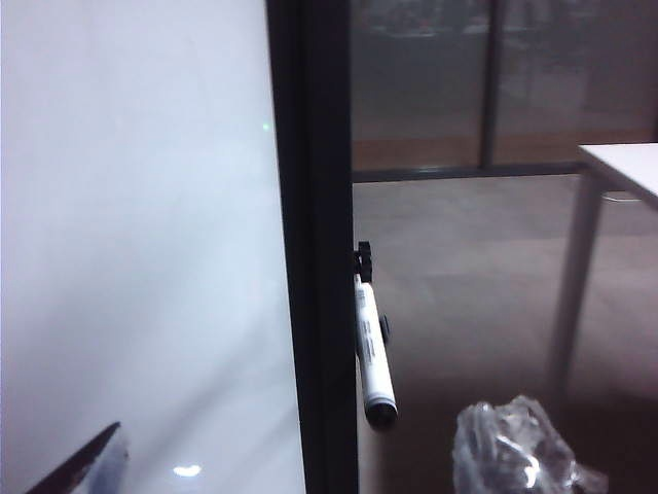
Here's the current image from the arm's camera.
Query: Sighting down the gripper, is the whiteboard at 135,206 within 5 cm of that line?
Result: no
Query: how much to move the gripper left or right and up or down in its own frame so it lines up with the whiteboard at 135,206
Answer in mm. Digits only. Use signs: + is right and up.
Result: [-98, -28]
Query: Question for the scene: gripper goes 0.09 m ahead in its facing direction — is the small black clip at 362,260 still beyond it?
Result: yes
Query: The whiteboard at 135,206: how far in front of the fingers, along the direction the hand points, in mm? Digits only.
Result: 154
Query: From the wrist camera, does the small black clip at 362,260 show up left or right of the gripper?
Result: right
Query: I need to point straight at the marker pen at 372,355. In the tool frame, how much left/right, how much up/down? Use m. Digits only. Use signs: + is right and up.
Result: [+0.027, -0.104]
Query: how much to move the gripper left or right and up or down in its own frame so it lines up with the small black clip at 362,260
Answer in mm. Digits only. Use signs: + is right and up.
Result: [+21, -59]
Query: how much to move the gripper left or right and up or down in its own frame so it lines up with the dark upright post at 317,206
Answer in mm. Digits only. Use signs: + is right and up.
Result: [-3, -24]
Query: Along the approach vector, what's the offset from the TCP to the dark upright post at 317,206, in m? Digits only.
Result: 0.147
